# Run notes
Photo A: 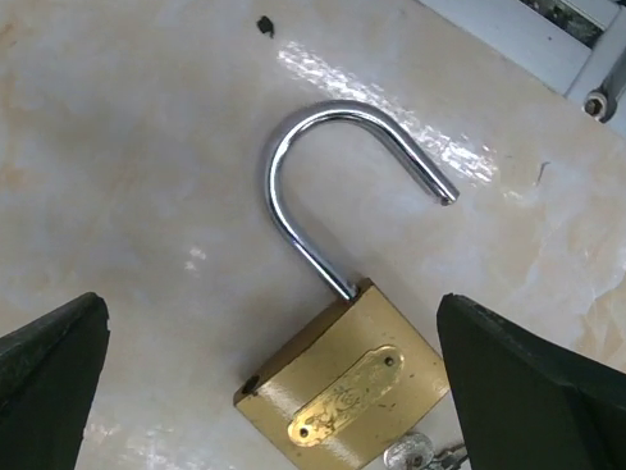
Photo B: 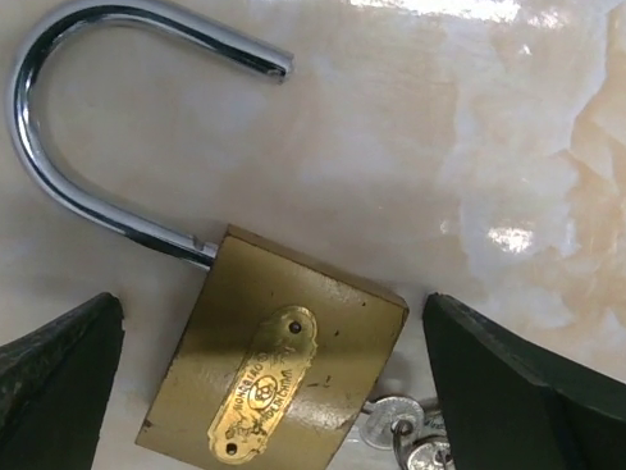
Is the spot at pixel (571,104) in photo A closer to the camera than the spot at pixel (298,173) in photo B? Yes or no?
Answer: no
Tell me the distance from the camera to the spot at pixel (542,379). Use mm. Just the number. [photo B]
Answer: 90
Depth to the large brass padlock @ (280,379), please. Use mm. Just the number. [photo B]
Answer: 141
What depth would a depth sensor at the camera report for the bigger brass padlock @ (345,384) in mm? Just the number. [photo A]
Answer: 197
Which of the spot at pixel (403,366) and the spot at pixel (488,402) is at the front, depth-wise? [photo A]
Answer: spot at pixel (488,402)
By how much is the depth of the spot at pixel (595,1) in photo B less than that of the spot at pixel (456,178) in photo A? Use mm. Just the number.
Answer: 70
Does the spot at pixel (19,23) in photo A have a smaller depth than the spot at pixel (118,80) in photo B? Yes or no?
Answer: no
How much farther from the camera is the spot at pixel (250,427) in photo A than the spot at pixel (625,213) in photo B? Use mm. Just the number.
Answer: 67
